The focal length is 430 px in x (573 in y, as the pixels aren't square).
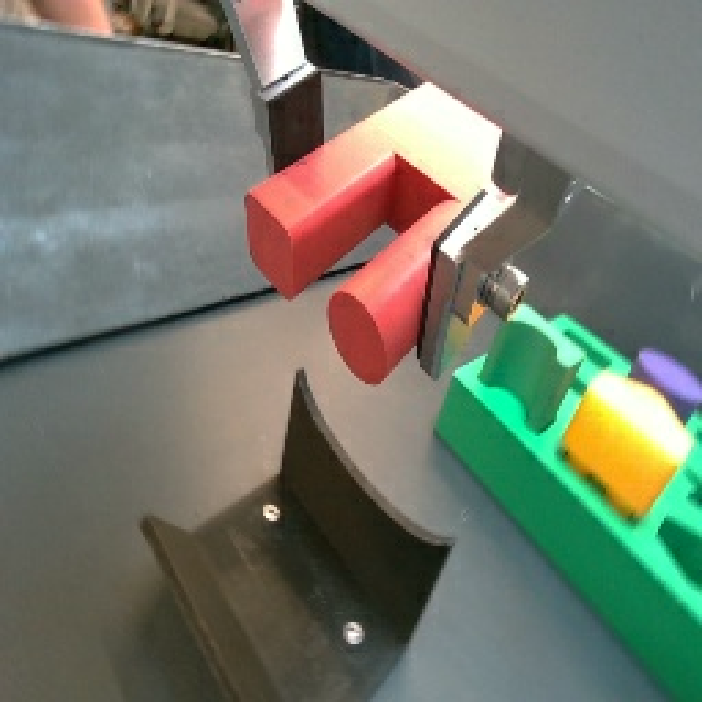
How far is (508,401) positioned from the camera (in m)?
0.355

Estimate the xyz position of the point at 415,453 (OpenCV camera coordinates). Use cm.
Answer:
(6.2, 6.6, 36.3)

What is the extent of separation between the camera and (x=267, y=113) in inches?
5.53

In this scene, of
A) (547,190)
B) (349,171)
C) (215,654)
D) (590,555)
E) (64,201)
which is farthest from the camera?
(64,201)

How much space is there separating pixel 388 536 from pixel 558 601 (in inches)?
6.01

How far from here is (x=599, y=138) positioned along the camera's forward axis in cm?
6.2

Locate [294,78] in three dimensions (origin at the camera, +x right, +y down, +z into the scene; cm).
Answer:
(-1.6, -6.8, 14.2)

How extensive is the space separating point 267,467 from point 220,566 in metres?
0.074

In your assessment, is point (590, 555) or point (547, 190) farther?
point (590, 555)

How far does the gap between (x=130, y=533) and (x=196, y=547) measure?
41 millimetres

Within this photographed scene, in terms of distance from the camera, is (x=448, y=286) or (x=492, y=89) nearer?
(x=492, y=89)

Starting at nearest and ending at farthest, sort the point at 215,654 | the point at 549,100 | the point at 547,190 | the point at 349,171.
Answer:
the point at 549,100, the point at 547,190, the point at 349,171, the point at 215,654

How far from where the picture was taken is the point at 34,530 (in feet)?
0.792

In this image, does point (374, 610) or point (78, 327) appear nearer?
point (374, 610)

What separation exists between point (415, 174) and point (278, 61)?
5.4 centimetres

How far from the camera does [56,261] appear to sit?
337mm

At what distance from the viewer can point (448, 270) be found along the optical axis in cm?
11.0

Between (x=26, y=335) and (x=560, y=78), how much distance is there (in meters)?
0.370

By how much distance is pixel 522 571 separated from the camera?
310 millimetres

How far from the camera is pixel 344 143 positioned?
153 mm

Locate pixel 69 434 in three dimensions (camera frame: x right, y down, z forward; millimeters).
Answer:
(-185, 43, 288)

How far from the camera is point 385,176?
152mm

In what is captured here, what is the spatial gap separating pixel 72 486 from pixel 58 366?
0.095 metres
